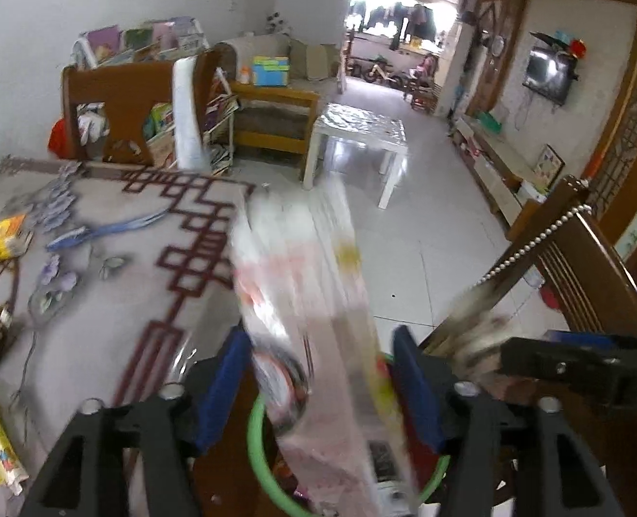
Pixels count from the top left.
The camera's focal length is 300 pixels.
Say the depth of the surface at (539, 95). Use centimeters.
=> Around 186.1 cm.
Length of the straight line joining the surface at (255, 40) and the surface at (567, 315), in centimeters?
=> Approximately 247.4 cm.
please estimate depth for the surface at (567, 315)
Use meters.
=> That's 0.210 m.
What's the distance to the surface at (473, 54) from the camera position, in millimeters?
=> 3104 mm or so.
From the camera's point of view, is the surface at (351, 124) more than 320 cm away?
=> No
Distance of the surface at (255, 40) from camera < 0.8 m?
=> No
